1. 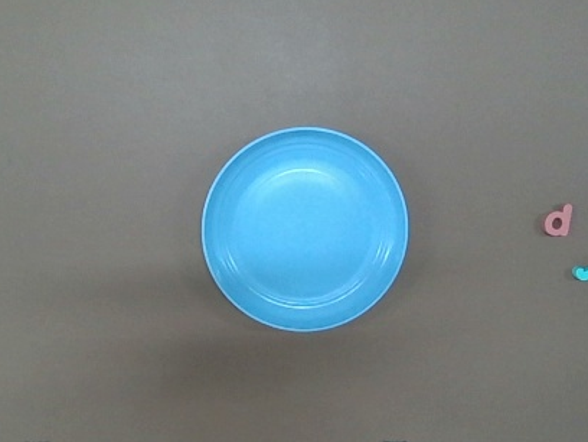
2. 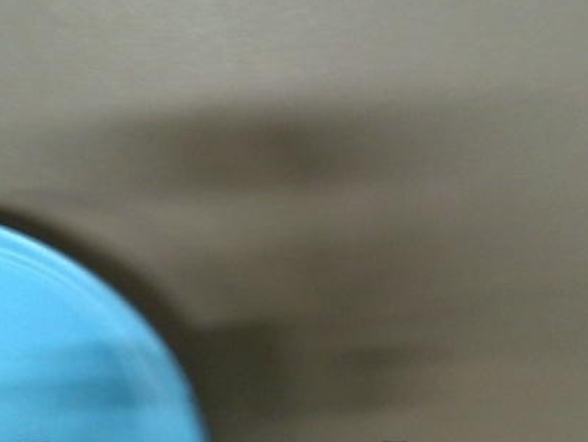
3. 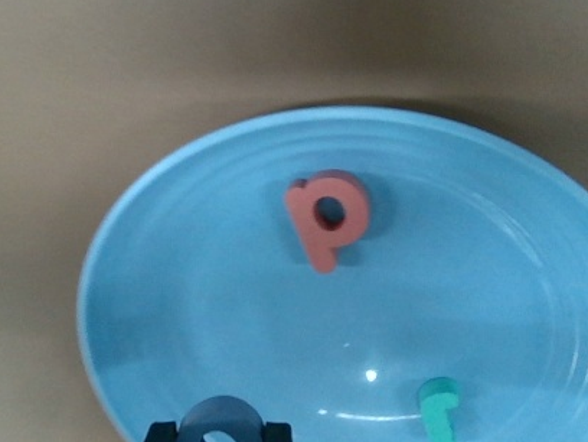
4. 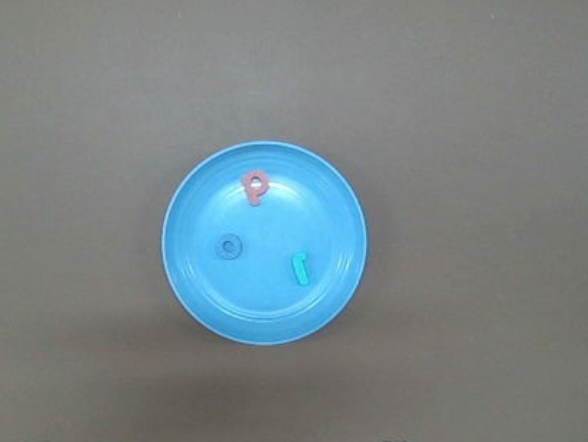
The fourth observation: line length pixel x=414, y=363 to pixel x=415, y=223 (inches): 5.7
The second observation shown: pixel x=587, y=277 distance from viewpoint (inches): 8.7
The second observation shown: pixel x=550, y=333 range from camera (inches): 8.9
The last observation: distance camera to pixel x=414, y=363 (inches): 22.9
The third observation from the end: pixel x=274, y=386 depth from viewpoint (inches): 8.8
